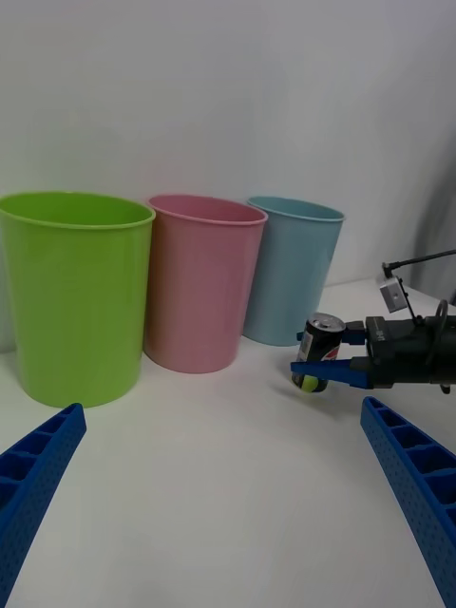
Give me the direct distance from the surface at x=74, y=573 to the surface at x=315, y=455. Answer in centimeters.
24.8 cm
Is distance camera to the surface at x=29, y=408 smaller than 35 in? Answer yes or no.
yes
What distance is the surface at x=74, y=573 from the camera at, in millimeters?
260 mm
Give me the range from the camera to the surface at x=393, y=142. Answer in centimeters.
83.6 cm
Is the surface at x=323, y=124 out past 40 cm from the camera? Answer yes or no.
yes
